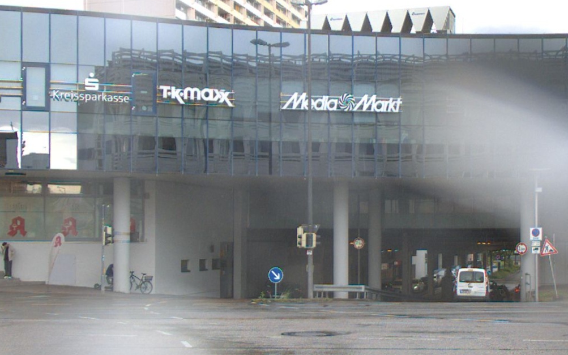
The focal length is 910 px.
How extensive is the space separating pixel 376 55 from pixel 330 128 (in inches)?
168

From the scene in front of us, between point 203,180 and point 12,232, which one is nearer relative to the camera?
point 12,232

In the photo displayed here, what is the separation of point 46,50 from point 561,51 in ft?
81.6

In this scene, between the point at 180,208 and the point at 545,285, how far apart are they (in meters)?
20.9

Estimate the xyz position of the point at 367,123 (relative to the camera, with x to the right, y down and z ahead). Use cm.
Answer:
(421, -255, 4578)

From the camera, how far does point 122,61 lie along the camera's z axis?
43145 millimetres

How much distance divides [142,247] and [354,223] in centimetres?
1472

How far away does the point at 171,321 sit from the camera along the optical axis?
2231 cm

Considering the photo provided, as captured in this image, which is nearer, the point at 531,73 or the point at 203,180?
the point at 531,73

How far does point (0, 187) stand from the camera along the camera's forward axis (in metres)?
49.6

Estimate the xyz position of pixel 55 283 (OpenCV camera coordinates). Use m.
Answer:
(-11.47, 5.13, 46.70)

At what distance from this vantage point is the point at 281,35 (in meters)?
45.4

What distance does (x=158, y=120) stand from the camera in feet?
142

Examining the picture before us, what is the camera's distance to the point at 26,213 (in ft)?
153

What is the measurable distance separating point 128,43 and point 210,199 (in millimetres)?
13936

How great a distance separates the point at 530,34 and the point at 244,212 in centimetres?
2158

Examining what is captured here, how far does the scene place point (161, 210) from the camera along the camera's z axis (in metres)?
48.9

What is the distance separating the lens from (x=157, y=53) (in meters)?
43.7

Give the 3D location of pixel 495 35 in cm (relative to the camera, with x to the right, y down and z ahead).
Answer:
(1070, -685, 4608)

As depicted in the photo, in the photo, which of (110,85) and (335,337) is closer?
(335,337)

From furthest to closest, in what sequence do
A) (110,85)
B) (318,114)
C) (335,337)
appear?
(318,114), (110,85), (335,337)

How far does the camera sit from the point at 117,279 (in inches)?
1797

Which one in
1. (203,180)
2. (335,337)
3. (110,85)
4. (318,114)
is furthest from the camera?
(203,180)
